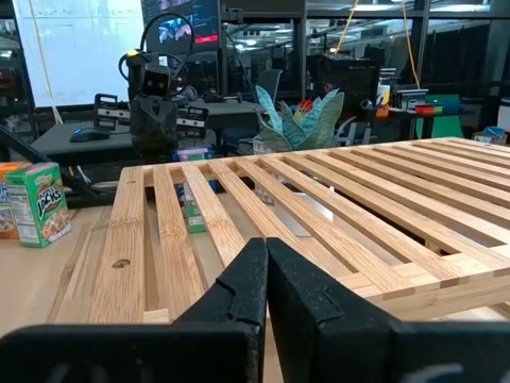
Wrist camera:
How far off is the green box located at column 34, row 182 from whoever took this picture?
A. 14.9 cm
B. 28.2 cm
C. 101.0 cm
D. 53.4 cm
D
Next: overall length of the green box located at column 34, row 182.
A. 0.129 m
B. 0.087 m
A
